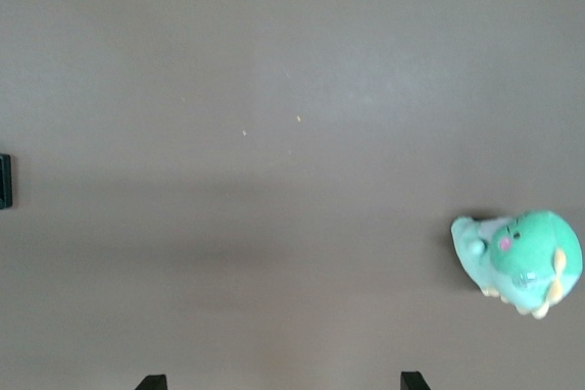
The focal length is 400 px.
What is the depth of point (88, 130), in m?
0.580
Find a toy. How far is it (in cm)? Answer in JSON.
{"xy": [523, 259], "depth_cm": 46.7}
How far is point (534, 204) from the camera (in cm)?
61.9
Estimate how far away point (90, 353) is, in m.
0.680
